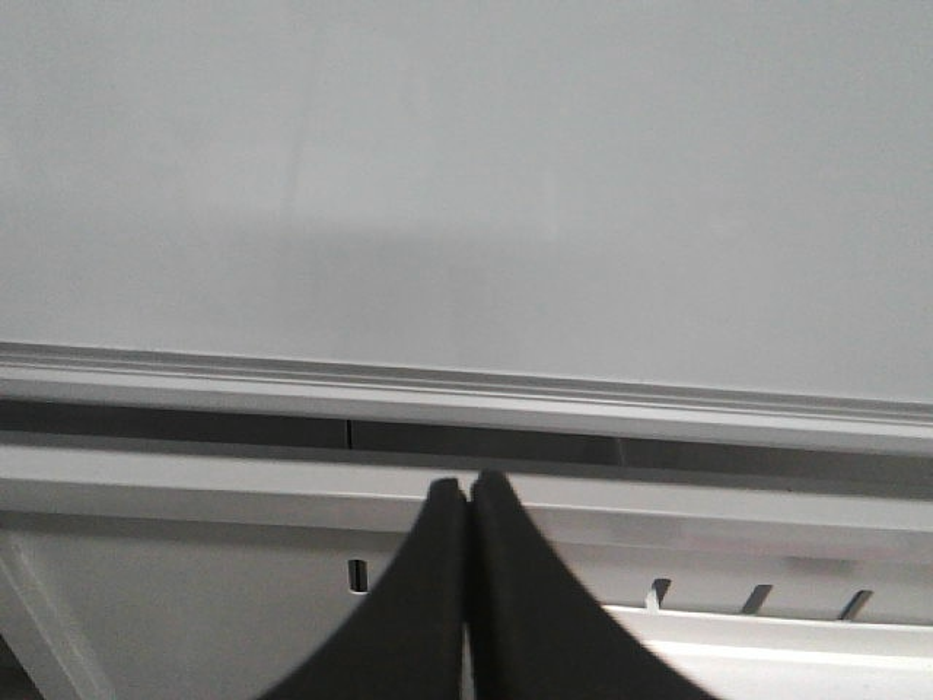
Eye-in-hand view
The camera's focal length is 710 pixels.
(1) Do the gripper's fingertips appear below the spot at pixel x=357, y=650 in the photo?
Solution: No.
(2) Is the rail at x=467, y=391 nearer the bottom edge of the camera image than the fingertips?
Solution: No.
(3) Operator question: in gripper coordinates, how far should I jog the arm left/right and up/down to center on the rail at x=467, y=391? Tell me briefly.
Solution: Shift 0.1 cm to the left and 2.6 cm down.
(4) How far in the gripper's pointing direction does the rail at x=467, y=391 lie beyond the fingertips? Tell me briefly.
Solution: About 10.7 cm along the axis.
